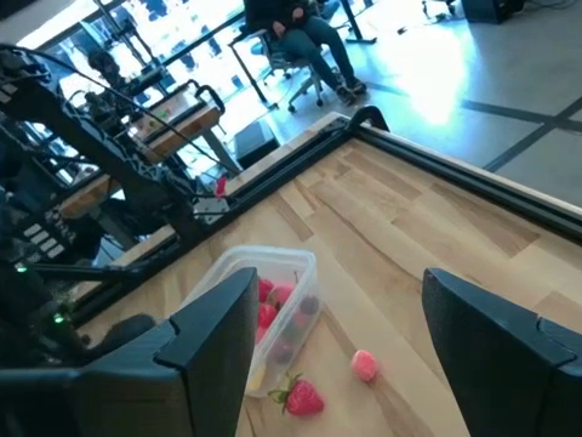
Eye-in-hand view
proximity winner the surface at 566,245 vs the surface at 403,27:
surface at 566,245
proximity winner the surface at 172,342 vs the surface at 178,61:
surface at 172,342
proximity winner the surface at 264,106 vs the surface at 484,310:
surface at 484,310
camera range to the surface at 201,376 (centimetres):
6
